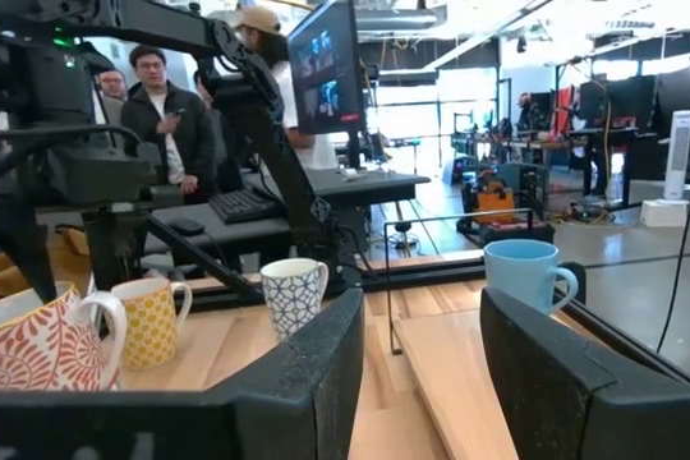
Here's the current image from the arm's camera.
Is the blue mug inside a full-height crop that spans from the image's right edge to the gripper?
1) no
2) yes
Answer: 2
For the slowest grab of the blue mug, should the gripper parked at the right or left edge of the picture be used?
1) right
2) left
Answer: 2
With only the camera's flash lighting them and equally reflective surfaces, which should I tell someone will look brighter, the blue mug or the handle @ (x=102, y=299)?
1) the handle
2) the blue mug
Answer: 1
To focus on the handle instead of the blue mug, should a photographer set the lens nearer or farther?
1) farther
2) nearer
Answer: 2
